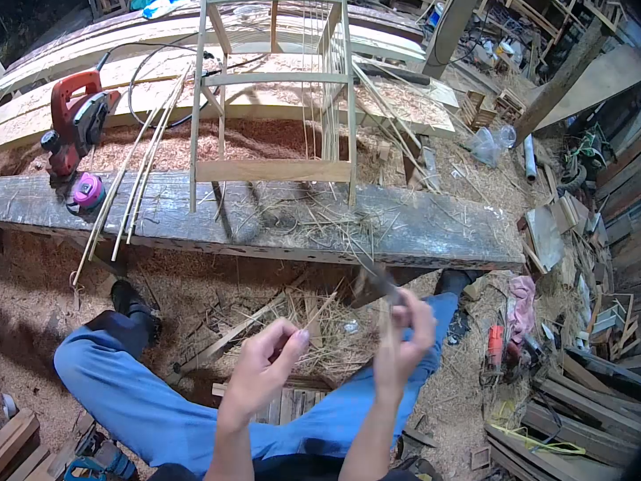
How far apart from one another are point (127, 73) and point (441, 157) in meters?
1.379

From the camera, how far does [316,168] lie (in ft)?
1.115

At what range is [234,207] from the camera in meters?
0.399

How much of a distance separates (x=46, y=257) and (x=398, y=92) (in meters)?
1.422

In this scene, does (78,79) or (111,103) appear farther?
(111,103)

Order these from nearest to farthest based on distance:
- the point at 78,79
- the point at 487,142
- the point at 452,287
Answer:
the point at 78,79
the point at 452,287
the point at 487,142

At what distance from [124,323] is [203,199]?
472 millimetres

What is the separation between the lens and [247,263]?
83.9 centimetres

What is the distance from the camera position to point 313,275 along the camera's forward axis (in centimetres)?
86.7

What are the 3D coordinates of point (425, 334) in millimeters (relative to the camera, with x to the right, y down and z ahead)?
(138, 119, 317)

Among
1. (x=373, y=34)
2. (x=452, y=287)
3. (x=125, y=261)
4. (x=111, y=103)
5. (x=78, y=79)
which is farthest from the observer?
(x=452, y=287)

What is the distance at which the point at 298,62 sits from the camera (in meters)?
0.562

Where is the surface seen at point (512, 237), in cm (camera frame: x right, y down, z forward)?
(42.8, -0.4, 49.2)

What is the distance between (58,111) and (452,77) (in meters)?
2.392

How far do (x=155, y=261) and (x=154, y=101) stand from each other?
54.2cm

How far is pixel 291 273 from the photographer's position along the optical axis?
86.2cm

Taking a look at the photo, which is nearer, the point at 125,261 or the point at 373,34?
the point at 373,34

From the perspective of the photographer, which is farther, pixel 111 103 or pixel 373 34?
pixel 373 34

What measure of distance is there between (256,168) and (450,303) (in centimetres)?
80.3

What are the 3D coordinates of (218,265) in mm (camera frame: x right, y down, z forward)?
(-323, 80, 824)

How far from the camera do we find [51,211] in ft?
1.063

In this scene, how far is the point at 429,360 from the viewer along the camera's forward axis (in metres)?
0.627

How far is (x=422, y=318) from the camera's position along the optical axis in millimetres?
320
